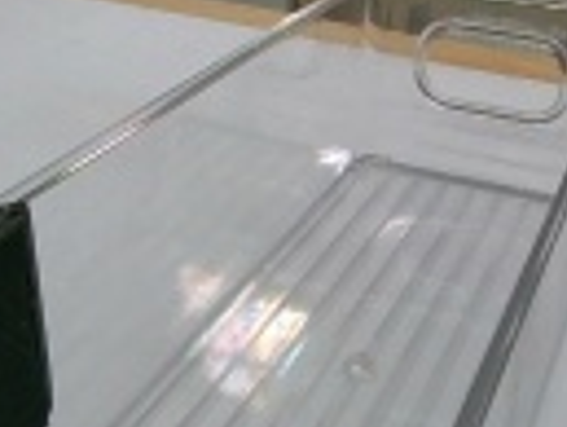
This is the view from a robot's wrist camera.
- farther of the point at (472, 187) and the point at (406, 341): The point at (472, 187)
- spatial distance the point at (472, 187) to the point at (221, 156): 12.0 cm
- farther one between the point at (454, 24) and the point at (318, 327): The point at (454, 24)
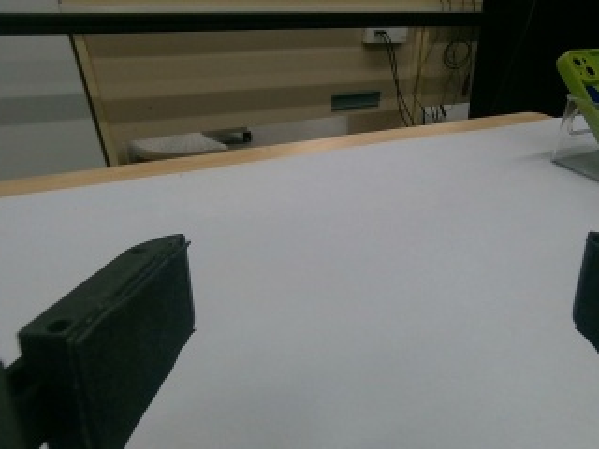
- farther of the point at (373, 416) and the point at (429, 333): The point at (429, 333)
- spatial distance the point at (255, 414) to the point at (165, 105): 135.9 cm
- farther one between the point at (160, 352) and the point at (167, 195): The point at (167, 195)
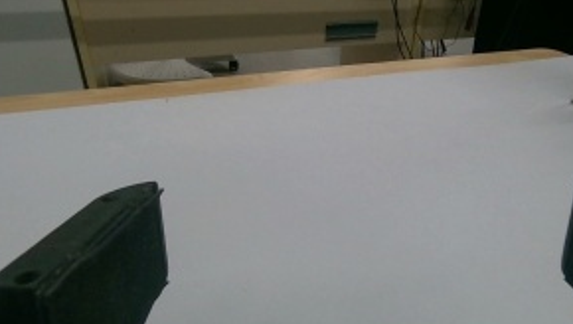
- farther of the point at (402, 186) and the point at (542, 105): The point at (542, 105)
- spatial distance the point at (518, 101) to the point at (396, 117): 14.1 cm
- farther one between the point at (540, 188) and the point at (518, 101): The point at (518, 101)
